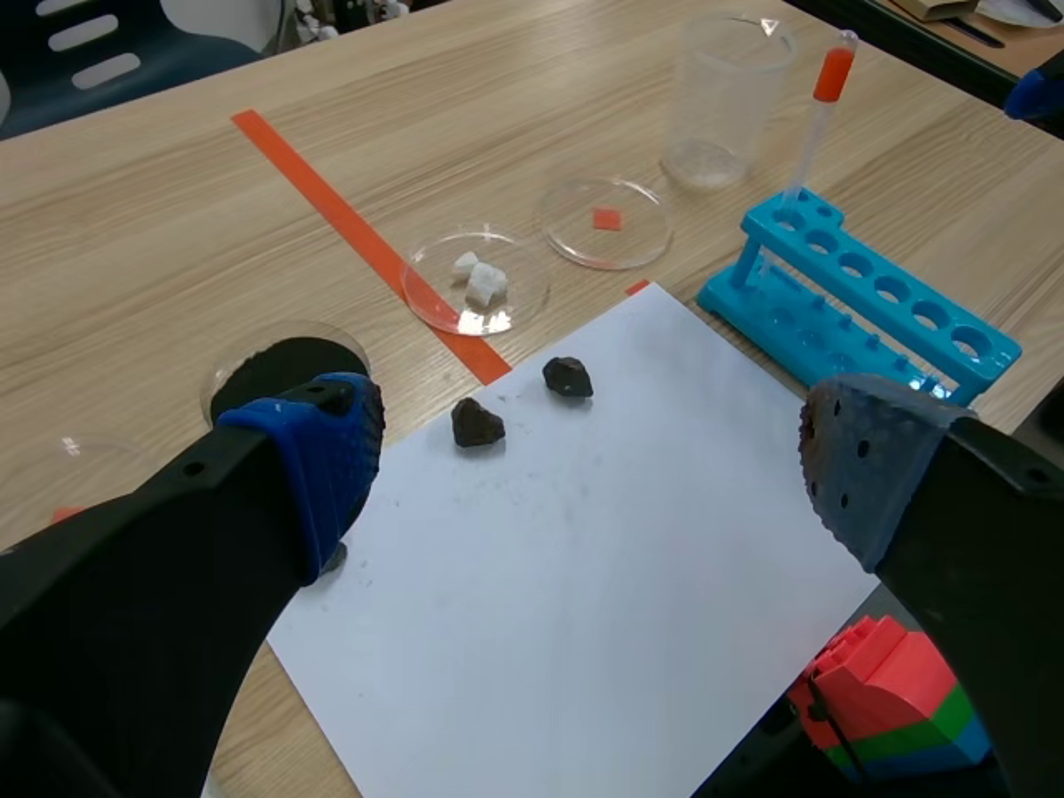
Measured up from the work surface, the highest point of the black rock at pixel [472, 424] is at 2.2 centimeters.
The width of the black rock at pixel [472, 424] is 2.5 centimeters.
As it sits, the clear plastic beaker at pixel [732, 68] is 9.2 centimeters tall.
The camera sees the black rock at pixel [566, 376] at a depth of 35.5 centimeters.
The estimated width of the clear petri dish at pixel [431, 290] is 9.2 centimeters.
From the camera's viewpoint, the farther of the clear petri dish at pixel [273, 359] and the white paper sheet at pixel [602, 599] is the clear petri dish.
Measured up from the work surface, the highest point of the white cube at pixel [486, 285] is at 1.7 centimeters.
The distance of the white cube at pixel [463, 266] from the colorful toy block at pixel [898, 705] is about 31.5 centimeters.
